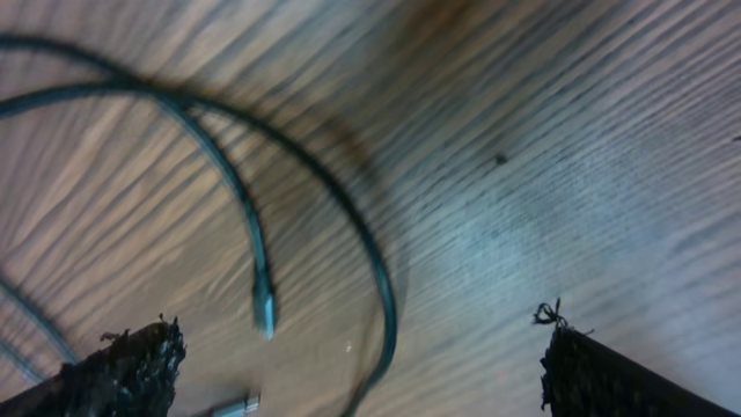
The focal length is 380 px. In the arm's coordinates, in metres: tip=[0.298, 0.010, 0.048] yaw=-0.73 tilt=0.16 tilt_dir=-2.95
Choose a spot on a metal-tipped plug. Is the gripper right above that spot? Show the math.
Metal-tipped plug: at (263, 294)
Where the gripper would land: (382, 222)
Gap right in the picture ~ -0.051 m
Gap up in the picture ~ -0.040 m
Picture right, in the arm's axes = (cos(yaw), sin(yaw)) = (cos(-0.73), sin(-0.73)) = (0.745, -0.667)
Picture up, in the arm's axes = (-sin(yaw), cos(yaw)) = (0.667, 0.745)
Move = gap right * picture right + gap up * picture up = -0.051 * (0.745, -0.667) + (-0.040) * (0.667, 0.745) = (-0.065, 0.004) m
Target = tip + move = (0.298, 0.010) + (-0.065, 0.004) = (0.233, 0.014) m
Distance to move = sqrt((-0.065)**2 + 0.004**2) = 0.065 m
Lined up (within 0.02 m)? 0.065 >= 0.02, so no
